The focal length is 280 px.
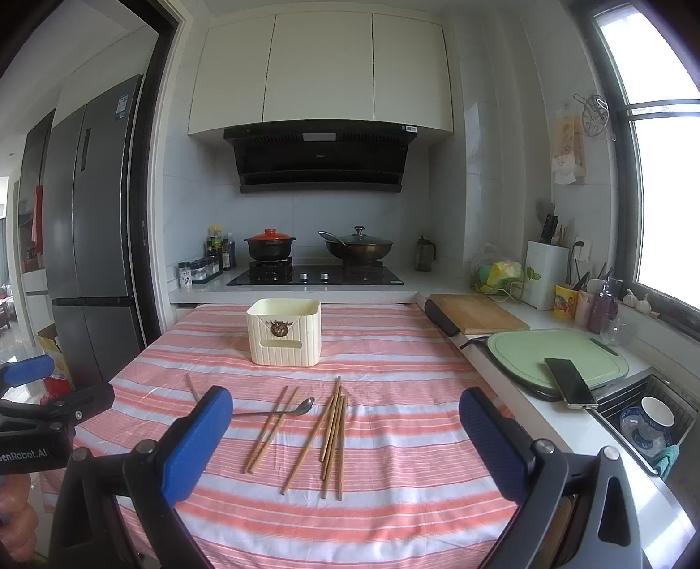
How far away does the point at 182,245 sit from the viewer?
43.60 inches

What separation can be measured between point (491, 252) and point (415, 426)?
2.938 feet

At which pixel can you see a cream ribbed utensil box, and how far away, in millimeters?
[285, 337], 582 millimeters

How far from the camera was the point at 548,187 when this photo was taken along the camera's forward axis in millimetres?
901

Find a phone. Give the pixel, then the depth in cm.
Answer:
(569, 382), 36.2 cm

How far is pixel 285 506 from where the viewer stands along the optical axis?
0.813 feet

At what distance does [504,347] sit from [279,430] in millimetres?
493

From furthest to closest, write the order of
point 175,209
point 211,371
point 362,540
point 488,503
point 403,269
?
point 403,269 > point 175,209 > point 211,371 > point 488,503 > point 362,540

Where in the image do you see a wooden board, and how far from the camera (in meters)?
[476,313], 0.744 meters

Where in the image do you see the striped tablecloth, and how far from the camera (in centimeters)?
(394, 524), 22.4 centimeters

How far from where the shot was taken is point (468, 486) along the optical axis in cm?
27.3

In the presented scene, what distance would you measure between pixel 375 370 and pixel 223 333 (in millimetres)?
465

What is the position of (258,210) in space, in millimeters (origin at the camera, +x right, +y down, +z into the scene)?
(-528, -437, 1497)

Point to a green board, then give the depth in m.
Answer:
(550, 354), 0.490 m

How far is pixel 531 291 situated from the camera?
899 millimetres

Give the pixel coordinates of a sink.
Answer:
(679, 474)

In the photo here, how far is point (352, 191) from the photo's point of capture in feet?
4.96

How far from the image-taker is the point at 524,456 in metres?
0.06

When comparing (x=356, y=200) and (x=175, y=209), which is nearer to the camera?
(x=175, y=209)

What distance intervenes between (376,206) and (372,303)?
72.0cm

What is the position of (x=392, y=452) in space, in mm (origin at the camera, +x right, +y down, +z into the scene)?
(64, 248, 351)

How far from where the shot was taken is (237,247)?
5.032ft

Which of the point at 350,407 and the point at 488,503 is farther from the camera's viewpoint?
the point at 350,407
